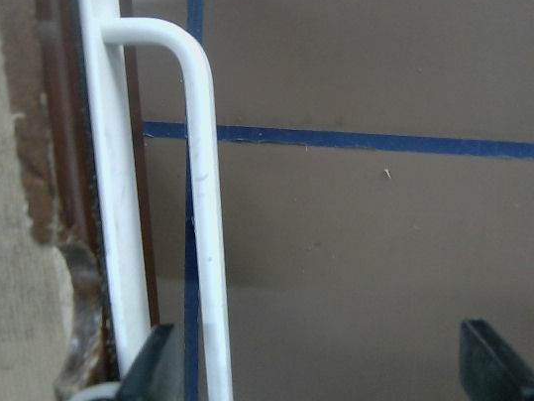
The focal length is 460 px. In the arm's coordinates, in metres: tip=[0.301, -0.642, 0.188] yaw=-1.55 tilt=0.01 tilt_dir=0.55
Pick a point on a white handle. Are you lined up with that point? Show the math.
White handle: at (107, 31)
Going straight down, the gripper lands at: (302, 222)
Offset right in the picture ≈ -0.074 m
Offset up in the picture ≈ 0.108 m
Picture right, in the arm's axes = (cos(yaw), sin(yaw)) = (cos(-1.55), sin(-1.55)) = (0.021, -1.000)
Picture up, in the arm's axes = (-sin(yaw), cos(yaw)) = (1.000, 0.021)
Move = offset right × picture right + offset up × picture up = -0.074 × (0.021, -1.000) + 0.108 × (1.000, 0.021) = (0.106, 0.076) m
New position = tip + move = (0.301, -0.642) + (0.106, 0.076) = (0.407, -0.566) m
Distance to move = √(0.106² + 0.076²) = 0.130 m
Lined up (within 0.02 m)? 0.130 ≥ 0.02, so no
